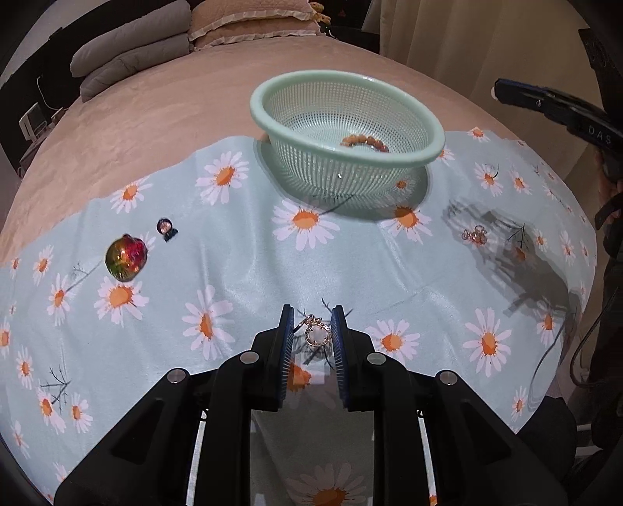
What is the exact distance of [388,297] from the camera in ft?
0.60

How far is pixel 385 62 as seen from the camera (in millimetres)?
627

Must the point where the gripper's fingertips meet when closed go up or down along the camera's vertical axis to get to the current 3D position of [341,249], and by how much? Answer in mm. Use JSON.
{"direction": "up", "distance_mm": 38}

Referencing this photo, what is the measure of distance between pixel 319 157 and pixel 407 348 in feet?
0.54

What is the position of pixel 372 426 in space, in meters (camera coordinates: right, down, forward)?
(0.042, 0.118, 0.128)

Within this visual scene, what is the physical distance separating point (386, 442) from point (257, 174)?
0.23 meters

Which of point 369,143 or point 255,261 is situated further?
point 369,143

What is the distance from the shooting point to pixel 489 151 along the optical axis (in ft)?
1.05

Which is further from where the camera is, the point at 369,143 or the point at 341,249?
the point at 369,143

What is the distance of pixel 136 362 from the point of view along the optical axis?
0.14m

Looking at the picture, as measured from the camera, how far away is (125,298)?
0.16 m

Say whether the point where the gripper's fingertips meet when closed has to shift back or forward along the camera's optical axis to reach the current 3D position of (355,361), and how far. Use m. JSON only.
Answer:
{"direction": "back", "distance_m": 0.053}

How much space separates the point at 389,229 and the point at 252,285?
0.446ft

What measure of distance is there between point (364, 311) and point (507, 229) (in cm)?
24.5

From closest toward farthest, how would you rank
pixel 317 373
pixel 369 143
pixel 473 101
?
1. pixel 317 373
2. pixel 369 143
3. pixel 473 101

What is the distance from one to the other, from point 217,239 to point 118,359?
13.9 centimetres

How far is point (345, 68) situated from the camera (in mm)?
490

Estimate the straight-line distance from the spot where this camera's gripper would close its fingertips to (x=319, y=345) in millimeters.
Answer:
43

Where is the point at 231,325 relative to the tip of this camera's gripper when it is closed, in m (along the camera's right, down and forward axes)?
(-0.054, 0.015, 0.023)

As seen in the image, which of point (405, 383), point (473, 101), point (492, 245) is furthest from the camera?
point (473, 101)

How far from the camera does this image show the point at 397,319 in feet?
0.57

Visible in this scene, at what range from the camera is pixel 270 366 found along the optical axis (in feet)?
0.24

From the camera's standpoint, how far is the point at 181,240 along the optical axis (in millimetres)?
195

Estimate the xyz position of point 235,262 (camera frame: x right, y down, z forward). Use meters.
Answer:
(-0.058, 0.008, 0.182)

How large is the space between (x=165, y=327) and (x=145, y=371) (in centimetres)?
4.1

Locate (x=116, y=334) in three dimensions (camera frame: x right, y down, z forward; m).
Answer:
(-0.165, 0.069, 0.145)

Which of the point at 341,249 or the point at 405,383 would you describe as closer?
the point at 405,383
